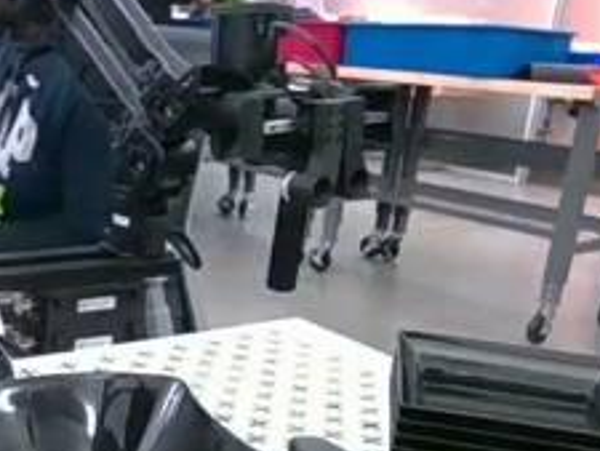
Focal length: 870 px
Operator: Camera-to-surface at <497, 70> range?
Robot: 13.9 ft
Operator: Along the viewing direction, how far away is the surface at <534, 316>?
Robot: 11.8 ft
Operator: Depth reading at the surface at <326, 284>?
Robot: 12.4 ft
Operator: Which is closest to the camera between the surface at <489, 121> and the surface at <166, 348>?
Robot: the surface at <166, 348>
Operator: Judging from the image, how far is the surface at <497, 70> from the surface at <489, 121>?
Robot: 1.4 ft
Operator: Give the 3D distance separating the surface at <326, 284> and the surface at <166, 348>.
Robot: 11.4 ft
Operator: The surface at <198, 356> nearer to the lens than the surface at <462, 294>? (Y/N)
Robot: Y
